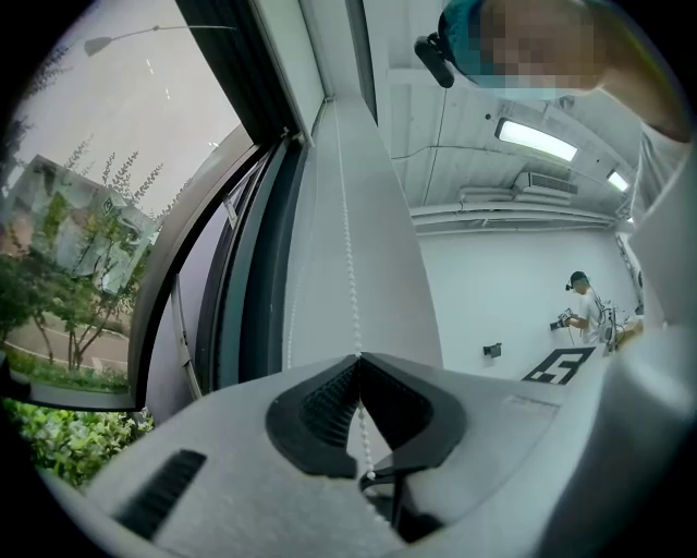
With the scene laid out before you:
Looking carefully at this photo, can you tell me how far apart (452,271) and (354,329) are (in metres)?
1.89

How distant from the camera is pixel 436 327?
20.5cm

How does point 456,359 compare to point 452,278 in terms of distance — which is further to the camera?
point 452,278

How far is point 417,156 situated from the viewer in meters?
1.31

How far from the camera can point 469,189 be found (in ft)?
5.08

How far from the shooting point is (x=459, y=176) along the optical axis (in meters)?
1.47

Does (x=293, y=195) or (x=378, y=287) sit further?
(x=293, y=195)

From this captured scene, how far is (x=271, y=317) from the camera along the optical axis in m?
0.22

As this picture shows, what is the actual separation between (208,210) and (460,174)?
7.066 ft

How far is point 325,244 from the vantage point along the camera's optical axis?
28.6 cm

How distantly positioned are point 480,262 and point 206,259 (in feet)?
7.70

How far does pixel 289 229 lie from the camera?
11.69 inches

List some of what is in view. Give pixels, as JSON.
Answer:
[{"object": "bead chain", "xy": [350, 262]}]

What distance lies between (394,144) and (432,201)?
90.4cm

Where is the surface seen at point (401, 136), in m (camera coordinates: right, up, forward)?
(0.432, 1.232, 1.146)

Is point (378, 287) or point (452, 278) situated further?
point (452, 278)

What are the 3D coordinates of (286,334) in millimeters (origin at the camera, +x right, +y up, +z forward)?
(-102, -89, 240)

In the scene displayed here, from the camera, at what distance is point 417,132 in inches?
43.20
